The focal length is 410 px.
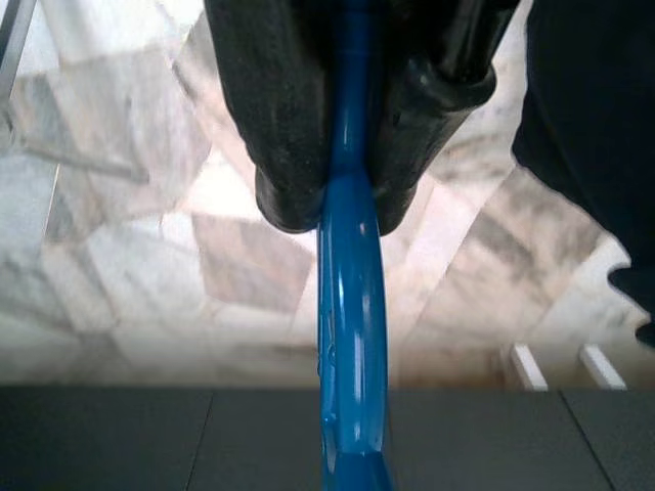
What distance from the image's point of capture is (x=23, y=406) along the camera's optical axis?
862mm

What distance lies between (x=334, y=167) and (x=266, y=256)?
91.6cm

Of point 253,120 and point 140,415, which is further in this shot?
point 140,415

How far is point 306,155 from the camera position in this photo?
65 millimetres

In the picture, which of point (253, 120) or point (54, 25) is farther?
point (54, 25)

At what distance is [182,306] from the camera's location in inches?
42.02

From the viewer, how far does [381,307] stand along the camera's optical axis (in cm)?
6.5

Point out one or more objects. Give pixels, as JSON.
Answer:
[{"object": "blue hanger", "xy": [350, 337]}]

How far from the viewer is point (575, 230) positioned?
919 mm

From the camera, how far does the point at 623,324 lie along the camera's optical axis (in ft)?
3.533

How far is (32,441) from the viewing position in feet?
2.664

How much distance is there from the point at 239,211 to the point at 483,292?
61.6 centimetres

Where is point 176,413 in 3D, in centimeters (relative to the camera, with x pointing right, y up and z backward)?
(-31.5, -33.4, -84.5)

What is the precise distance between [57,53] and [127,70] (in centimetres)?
12.4

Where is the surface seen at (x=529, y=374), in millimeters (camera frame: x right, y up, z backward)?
(493, -301, -1005)

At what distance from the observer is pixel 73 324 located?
3.648ft

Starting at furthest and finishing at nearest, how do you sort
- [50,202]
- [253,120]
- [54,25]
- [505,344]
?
[505,344], [50,202], [54,25], [253,120]

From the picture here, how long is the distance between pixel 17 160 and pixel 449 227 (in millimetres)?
939
